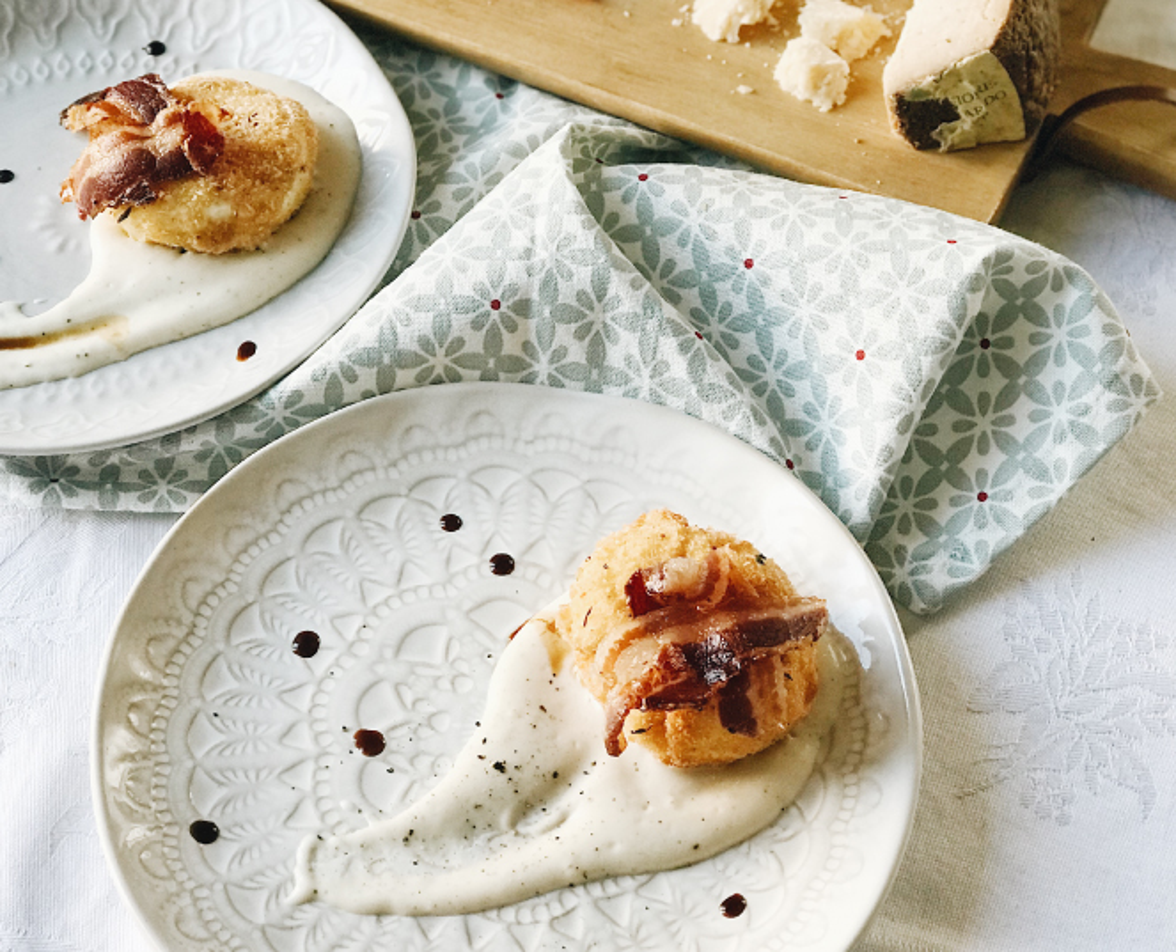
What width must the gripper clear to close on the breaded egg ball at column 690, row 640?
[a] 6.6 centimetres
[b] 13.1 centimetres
a

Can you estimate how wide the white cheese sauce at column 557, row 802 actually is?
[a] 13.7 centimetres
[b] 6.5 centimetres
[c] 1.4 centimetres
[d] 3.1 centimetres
b

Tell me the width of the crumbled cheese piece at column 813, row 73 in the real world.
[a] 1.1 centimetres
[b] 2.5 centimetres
b

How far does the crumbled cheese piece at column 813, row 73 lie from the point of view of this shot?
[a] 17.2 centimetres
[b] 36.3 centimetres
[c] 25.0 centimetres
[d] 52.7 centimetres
d

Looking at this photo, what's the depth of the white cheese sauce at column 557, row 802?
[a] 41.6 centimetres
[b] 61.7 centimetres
a

